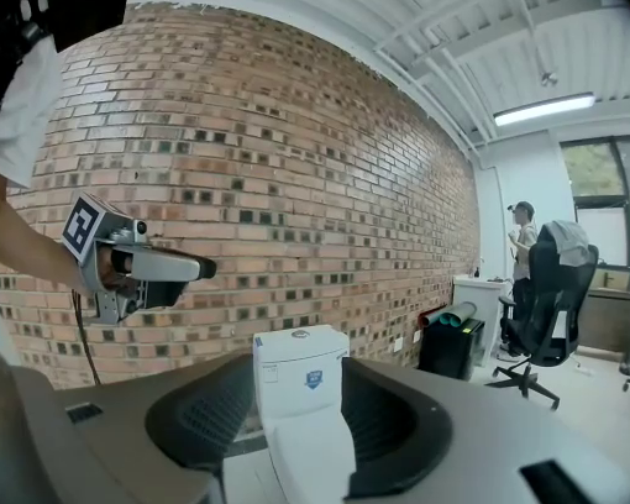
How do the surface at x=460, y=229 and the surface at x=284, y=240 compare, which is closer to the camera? the surface at x=284, y=240
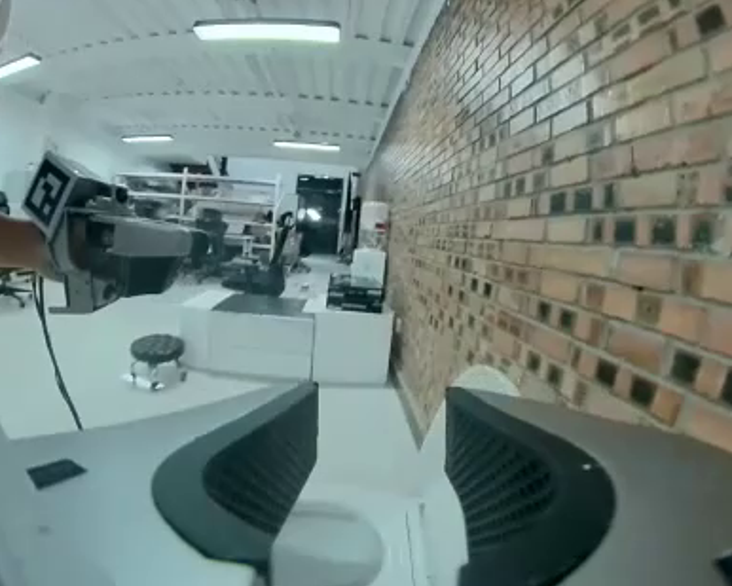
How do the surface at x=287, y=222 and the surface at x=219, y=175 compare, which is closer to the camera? the surface at x=287, y=222
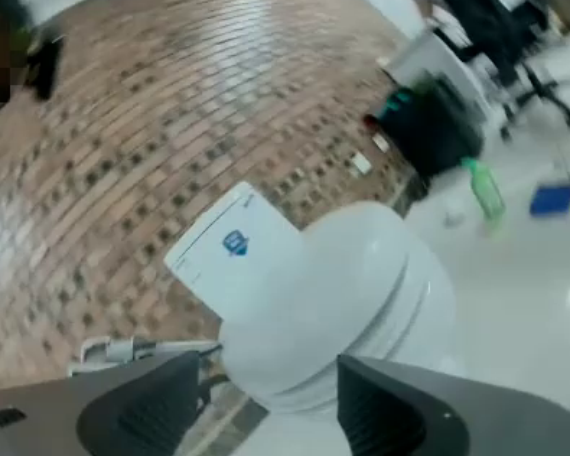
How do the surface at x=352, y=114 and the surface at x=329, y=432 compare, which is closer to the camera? the surface at x=329, y=432
